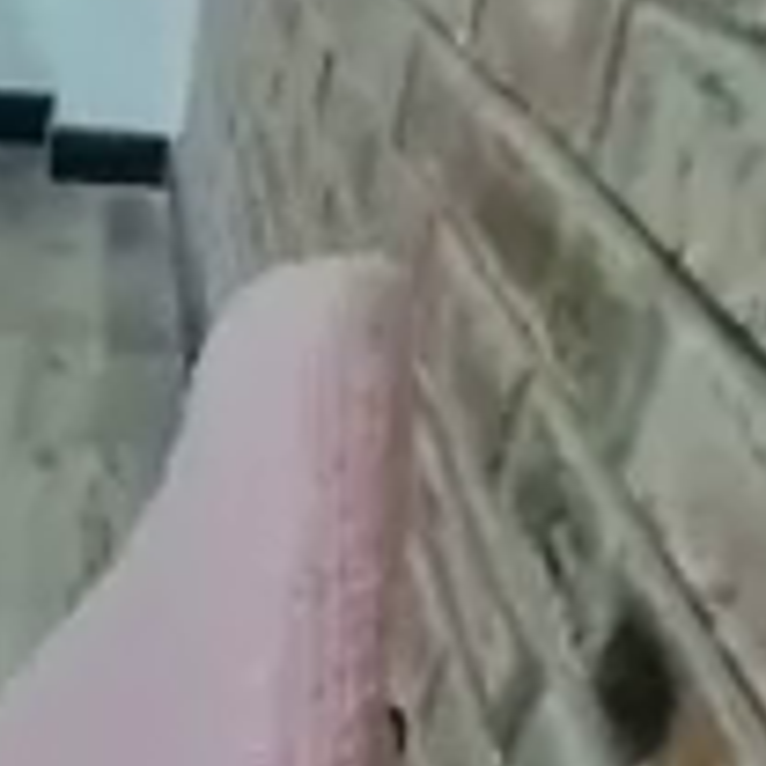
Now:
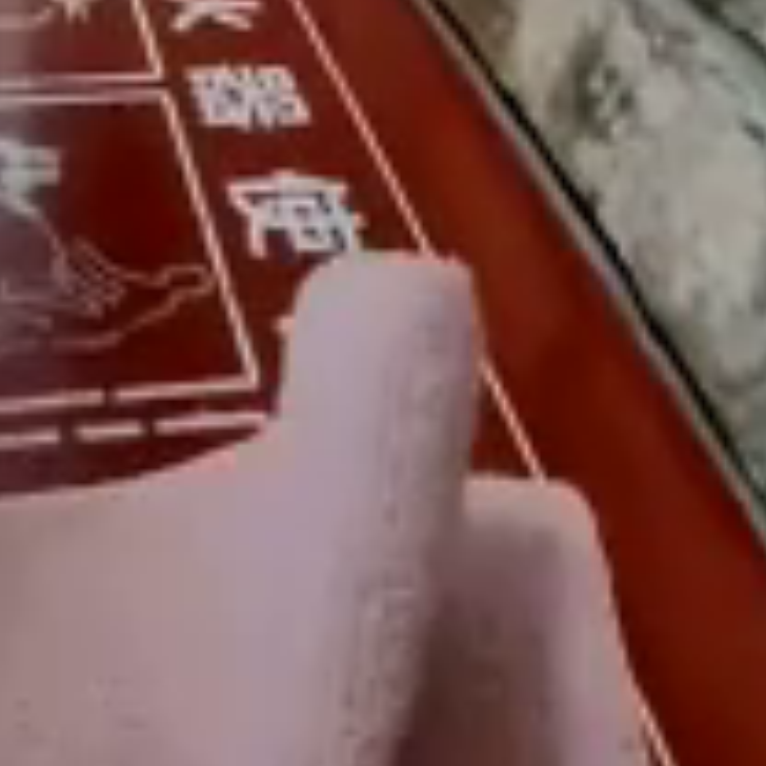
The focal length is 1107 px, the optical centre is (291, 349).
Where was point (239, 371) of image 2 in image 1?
out of view
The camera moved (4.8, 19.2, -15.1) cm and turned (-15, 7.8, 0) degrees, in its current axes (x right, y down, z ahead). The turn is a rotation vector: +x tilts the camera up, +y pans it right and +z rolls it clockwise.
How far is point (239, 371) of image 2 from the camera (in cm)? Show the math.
In image 1: out of view, so can't triangulate
Depth by eye ≈ 16.6 cm
